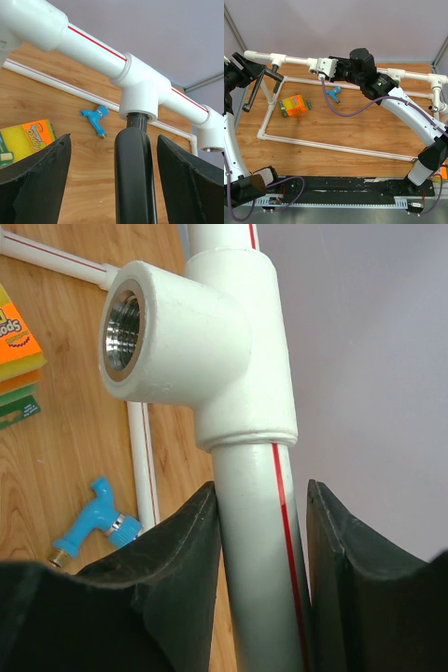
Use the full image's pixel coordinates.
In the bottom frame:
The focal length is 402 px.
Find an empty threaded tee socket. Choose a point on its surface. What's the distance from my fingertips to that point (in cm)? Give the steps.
Where the fingertips would meet: at (247, 494), depth ~ 14.9 cm
Empty threaded tee socket: at (122, 327), depth ~ 11.2 cm
Ahead = object depth - fingertip depth = 11.2 - 14.9 = -3.7 cm
Right of the fingertips ~ -3.3 cm
Down from the fingertips ~ -5.1 cm
Distance = sqrt(ahead**2 + right**2 + down**2) = sqrt((-3.7)**2 + (-3.3)**2 + (-5.1)**2) = 7.1 cm
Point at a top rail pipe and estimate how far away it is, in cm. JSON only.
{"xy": [259, 532], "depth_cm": 11.5}
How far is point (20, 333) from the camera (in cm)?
38.6
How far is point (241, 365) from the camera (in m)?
0.12
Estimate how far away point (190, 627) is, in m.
0.09
